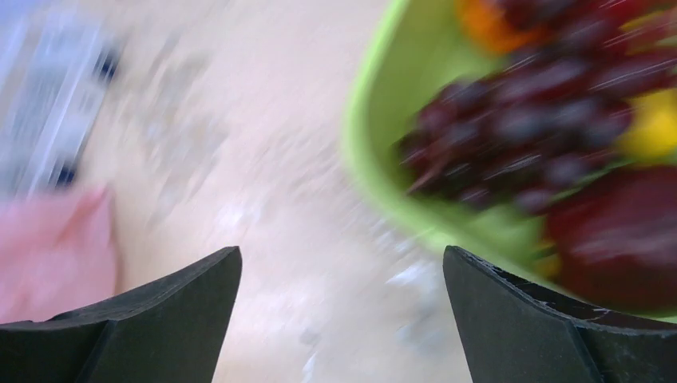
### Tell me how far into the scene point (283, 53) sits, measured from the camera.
30.9 centimetres

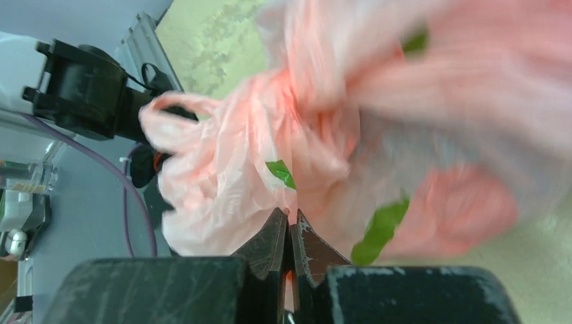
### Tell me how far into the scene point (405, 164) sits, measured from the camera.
21.8 centimetres

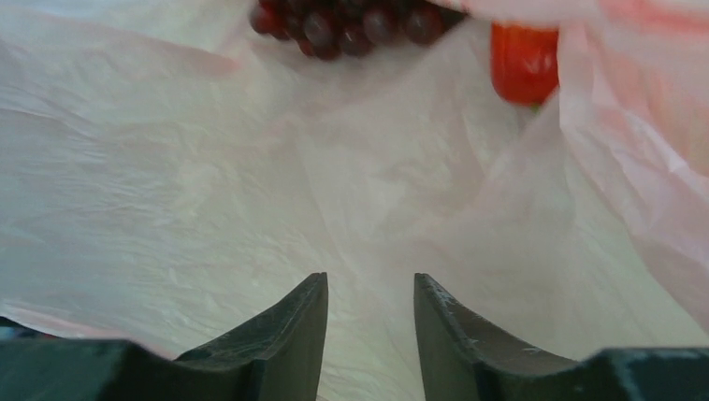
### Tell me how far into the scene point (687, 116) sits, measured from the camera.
15.4 centimetres

